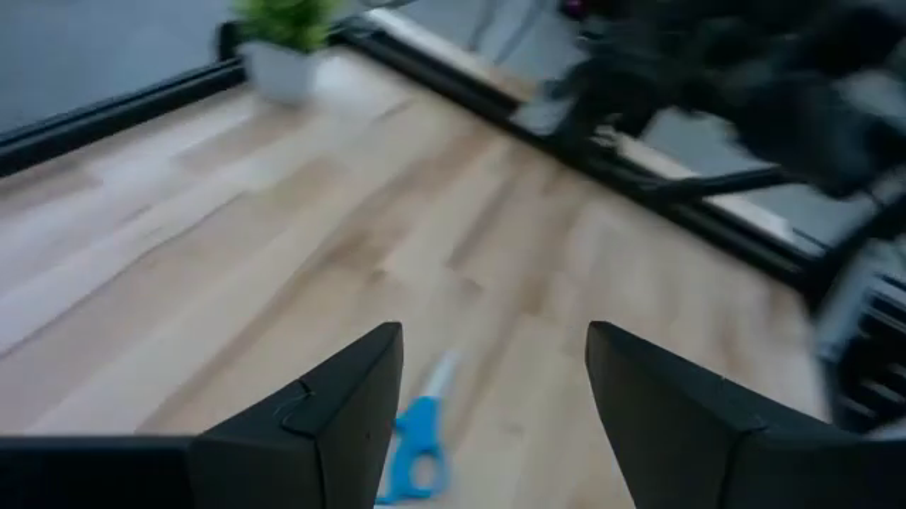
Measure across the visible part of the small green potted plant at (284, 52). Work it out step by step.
Actual size ~ 8.1 cm
Edge pixels: (242, 52), (317, 52)
Size in pixels = 317 - 242 = 75 px
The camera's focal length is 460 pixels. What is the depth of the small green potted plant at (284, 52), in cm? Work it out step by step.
Distance from the camera = focal length * actual size / size in pixels = 460 * 8.1 / 75 = 49.7 cm
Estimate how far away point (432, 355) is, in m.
0.367
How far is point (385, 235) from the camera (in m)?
0.444
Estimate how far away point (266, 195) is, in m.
0.432
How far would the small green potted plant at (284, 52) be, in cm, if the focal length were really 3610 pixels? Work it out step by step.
Distance from the camera = focal length * actual size / size in pixels = 3610 * 8.1 / 75 = 389.9 cm
